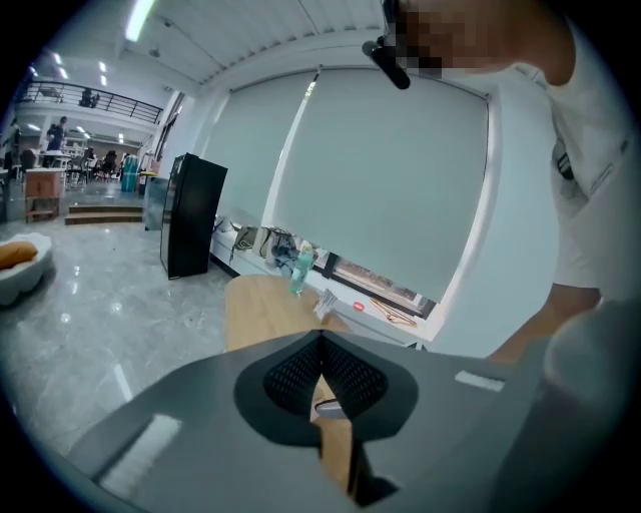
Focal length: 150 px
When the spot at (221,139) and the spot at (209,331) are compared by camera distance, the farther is the spot at (221,139).
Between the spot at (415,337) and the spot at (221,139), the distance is 322.5 cm.
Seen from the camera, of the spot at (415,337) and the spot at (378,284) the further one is the spot at (378,284).
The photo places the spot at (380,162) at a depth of 101.4 cm.
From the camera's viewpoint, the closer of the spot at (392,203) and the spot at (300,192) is the spot at (392,203).
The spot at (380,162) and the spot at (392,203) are 34.3 cm apart.
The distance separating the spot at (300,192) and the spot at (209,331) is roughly 130.5 cm.
